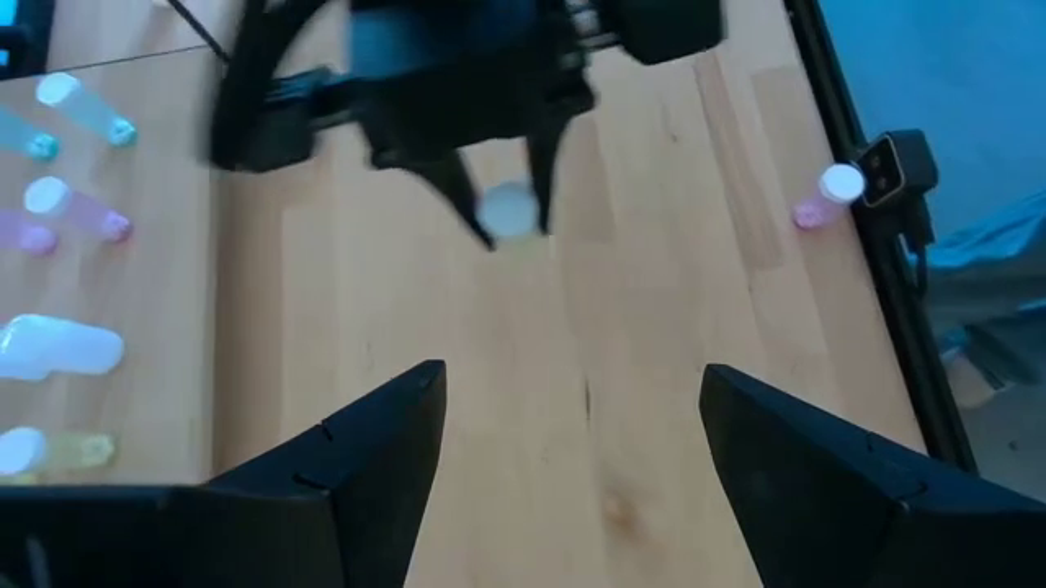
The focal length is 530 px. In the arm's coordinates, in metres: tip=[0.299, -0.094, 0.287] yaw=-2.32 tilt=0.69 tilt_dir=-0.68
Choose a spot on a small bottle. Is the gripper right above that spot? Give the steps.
Small bottle: at (819, 211)
Going straight down, the gripper lands at: (567, 456)
Offset right in the image: about 0.203 m
Offset up in the image: about 0.183 m
Image right, in the arm's axes = (cos(yaw), sin(yaw)) = (cos(-2.32), sin(-2.32)) = (-0.681, -0.732)
Image up, in the arm's axes = (-sin(yaw), cos(yaw)) = (0.732, -0.681)
Move = offset right * image right + offset up * image up = 0.203 * (-0.681, -0.732) + 0.183 * (0.732, -0.681) = (-0.004, -0.273) m
New position = tip + move = (0.299, -0.094) + (-0.004, -0.273) = (0.295, -0.367) m
Length of the move = sqrt((-0.004)^2 + (-0.273)^2) = 0.273 m
Lined up (within 0.02 m)? 0.273 >= 0.02, so no
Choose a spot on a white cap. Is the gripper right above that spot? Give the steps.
White cap: at (840, 185)
Going straight down, the gripper lands at: (567, 456)
Offset right in the image: about 0.195 m
Offset up in the image: about 0.178 m
Image right, in the arm's axes = (cos(yaw), sin(yaw)) = (cos(-2.32), sin(-2.32)) = (-0.681, -0.732)
Image up, in the arm's axes = (-sin(yaw), cos(yaw)) = (0.732, -0.681)
Move = offset right * image right + offset up * image up = 0.195 * (-0.681, -0.732) + 0.178 * (0.732, -0.681) = (-0.002, -0.264) m
New position = tip + move = (0.299, -0.094) + (-0.002, -0.264) = (0.297, -0.358) m
Length of the move = sqrt((-0.002)^2 + (-0.264)^2) = 0.264 m
Lined up (within 0.02 m)? 0.264 >= 0.02, so no
